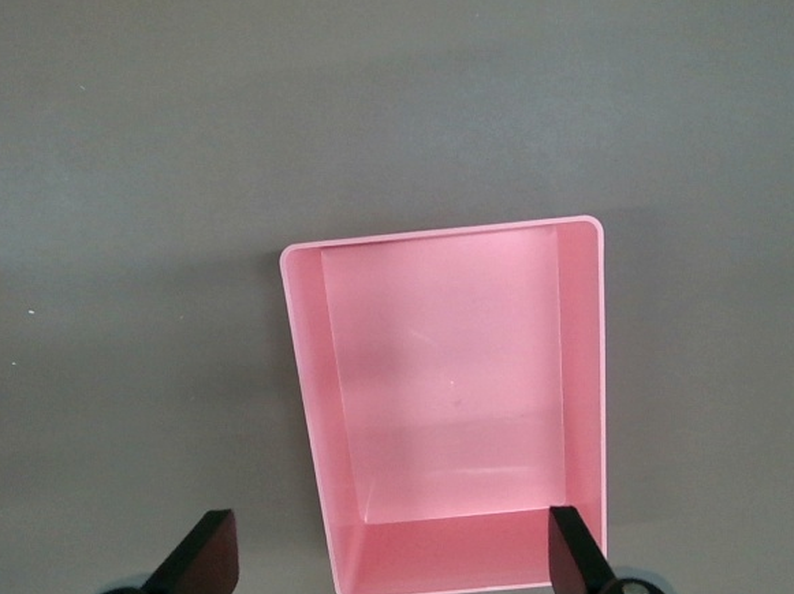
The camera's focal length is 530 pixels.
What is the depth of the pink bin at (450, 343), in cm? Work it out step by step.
Physical size ≈ 32.1 cm
Edge pixels: (439, 231), (474, 590)
Size in pixels = sqrt((474 - 439)^2 + (590 - 231)^2) = 361 px
Depth = focal length * physical size / size in pixels = 530 * 32.1 / 361 = 47.1 cm
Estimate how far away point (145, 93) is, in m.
0.452
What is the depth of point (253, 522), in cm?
55.6
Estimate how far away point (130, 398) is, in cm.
52.1
